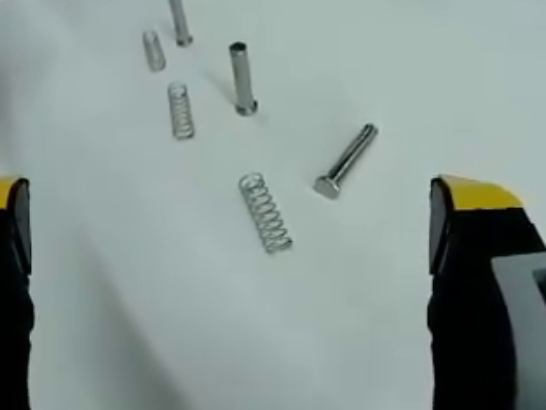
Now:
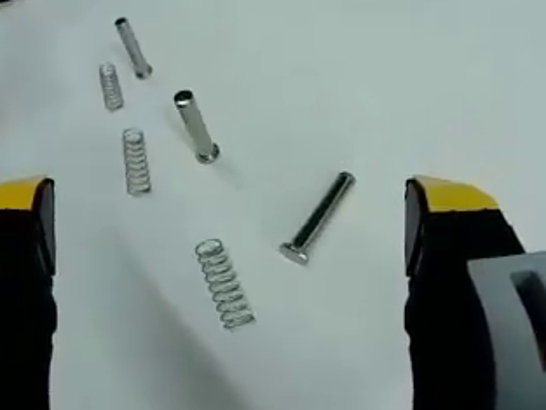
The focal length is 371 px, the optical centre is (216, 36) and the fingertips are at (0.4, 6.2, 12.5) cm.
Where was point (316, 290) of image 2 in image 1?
[345, 221]
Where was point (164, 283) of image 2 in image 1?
[208, 213]
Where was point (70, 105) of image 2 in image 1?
[115, 63]
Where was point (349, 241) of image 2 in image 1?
[373, 182]
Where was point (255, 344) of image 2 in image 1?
[290, 269]
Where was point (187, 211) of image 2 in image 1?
[229, 153]
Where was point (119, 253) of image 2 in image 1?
[165, 188]
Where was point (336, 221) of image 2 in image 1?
[362, 164]
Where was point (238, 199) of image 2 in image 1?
[275, 144]
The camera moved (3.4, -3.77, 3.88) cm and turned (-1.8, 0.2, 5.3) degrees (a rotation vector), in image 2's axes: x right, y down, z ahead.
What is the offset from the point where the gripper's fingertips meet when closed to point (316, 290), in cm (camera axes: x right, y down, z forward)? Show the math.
In image 1: (345, 221)
Lens distortion: too large to triangulate
Depth by eye ≈ 15.4 cm
Right of the camera ≈ 5.2 cm
Down from the camera ≈ 13.2 cm
From the fingertips = (right, down, depth) − fingertips = (5.2, 13.2, 15.4) − (0.4, 6.2, 12.5) = (4.8, 7.0, 2.9) cm
Is that point where the fingertips would close? no
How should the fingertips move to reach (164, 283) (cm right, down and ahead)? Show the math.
In image 1: (208, 213)
Lens distortion: too large to triangulate
Depth by eye ≈ 17.4 cm
Right of the camera ≈ -2.9 cm
Down from the camera ≈ 13.9 cm
From the fingertips = (right, down, depth) − fingertips = (-2.9, 13.9, 17.4) − (0.4, 6.2, 12.5) = (-3.3, 7.7, 4.9) cm
Is that point where the fingertips would close? no
